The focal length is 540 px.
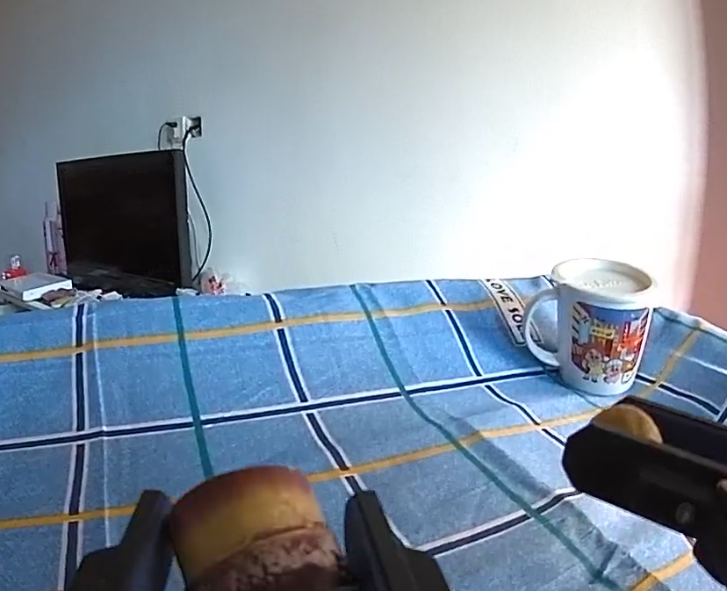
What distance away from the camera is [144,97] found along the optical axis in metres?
1.77

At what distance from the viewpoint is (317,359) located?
40.4 cm

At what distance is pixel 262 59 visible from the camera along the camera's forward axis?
146.2 centimetres

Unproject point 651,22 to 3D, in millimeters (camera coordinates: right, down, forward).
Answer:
(632, -587, 915)

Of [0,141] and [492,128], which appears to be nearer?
[492,128]

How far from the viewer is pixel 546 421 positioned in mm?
373

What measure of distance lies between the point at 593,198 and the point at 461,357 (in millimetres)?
819

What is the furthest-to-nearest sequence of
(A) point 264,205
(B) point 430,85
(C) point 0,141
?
(C) point 0,141, (A) point 264,205, (B) point 430,85

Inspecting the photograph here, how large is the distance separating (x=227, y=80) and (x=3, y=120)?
1.87 meters

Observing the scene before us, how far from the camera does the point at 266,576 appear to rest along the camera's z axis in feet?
0.27

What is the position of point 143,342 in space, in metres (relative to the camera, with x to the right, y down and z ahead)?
(-0.161, 0.032, 0.371)

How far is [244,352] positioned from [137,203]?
1.43 m

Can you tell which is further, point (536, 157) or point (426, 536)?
point (536, 157)

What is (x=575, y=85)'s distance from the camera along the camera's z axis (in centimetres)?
105.1

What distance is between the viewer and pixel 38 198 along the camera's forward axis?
92.42 inches

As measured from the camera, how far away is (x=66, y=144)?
2.12 meters

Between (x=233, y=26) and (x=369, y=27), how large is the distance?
1.585ft

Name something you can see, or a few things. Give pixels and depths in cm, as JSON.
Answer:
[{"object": "cut fruit chunk", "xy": [261, 550], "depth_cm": 8.6}]
